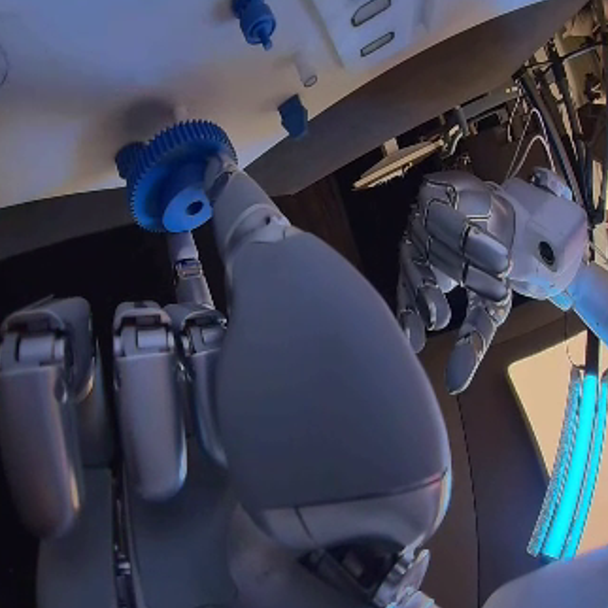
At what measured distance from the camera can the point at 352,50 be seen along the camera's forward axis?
126 millimetres

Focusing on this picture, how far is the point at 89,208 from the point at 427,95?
0.440m

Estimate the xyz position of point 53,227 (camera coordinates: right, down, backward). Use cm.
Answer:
(-20.4, -4.8, -13.8)

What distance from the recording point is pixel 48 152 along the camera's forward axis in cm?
7.1

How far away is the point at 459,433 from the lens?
64.66 inches

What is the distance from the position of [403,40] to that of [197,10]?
0.141m

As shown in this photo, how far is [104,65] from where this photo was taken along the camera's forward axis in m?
0.058

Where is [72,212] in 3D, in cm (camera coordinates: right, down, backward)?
(-17.9, -5.6, -13.9)

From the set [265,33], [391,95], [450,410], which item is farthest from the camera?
[450,410]

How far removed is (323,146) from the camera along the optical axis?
368mm

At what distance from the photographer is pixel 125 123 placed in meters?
0.096

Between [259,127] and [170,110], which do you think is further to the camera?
[259,127]

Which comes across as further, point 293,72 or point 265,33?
point 293,72

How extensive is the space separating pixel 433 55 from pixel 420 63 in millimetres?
15

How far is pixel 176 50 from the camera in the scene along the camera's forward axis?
0.248ft

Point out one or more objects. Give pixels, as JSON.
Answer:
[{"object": "gear", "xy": [174, 176]}]

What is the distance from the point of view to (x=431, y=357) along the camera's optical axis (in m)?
2.458

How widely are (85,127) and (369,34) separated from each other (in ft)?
0.526
